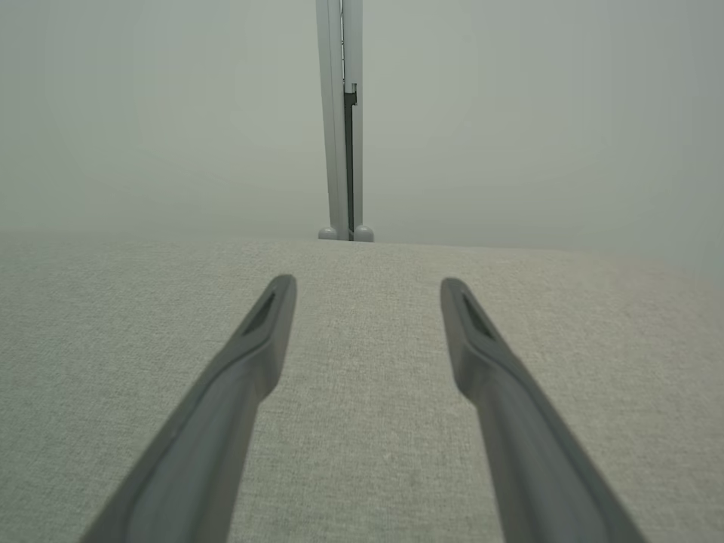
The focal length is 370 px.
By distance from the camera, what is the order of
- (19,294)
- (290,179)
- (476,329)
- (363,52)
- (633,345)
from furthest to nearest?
1. (290,179)
2. (363,52)
3. (19,294)
4. (633,345)
5. (476,329)

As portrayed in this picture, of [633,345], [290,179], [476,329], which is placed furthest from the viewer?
[290,179]

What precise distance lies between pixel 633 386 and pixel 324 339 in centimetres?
21.2

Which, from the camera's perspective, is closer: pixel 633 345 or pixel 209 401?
pixel 209 401

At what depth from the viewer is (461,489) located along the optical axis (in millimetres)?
182

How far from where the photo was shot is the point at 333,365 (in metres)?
0.250

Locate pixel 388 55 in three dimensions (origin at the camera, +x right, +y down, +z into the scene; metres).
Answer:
(0.041, -0.345, 0.577)

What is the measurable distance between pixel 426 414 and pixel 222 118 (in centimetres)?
62.9

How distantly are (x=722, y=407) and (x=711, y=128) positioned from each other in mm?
556

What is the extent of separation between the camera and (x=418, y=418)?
214 millimetres

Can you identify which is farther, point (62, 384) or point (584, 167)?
point (584, 167)

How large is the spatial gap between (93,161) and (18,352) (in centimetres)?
60.6

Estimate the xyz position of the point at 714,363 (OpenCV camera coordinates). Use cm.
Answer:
(25.9, 6.8, 25.3)

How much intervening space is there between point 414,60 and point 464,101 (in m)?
0.104

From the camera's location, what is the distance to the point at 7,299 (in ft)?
1.074

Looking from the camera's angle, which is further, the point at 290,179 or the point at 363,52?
the point at 290,179

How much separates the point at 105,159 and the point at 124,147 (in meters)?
0.054

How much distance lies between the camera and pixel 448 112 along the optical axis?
23.83 inches

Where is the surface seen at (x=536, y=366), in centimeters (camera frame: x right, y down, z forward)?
(12.0, 6.5, 24.9)

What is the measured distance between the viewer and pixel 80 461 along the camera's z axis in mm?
196

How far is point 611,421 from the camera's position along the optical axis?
212 mm

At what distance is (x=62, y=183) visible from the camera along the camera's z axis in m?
0.763

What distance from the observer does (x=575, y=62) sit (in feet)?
1.759
